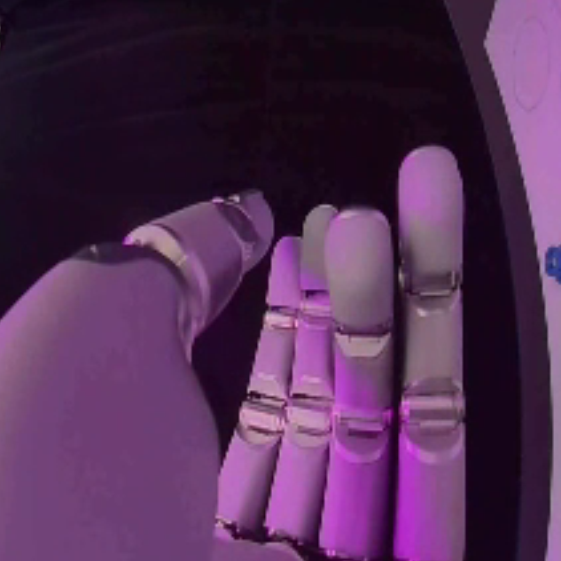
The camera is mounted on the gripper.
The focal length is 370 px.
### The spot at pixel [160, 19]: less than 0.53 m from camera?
No.

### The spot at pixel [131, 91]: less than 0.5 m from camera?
No.

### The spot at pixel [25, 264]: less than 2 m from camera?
Yes.

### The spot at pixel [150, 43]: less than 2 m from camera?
Yes.

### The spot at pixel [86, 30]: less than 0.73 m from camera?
No.

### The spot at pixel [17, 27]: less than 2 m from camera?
Yes.

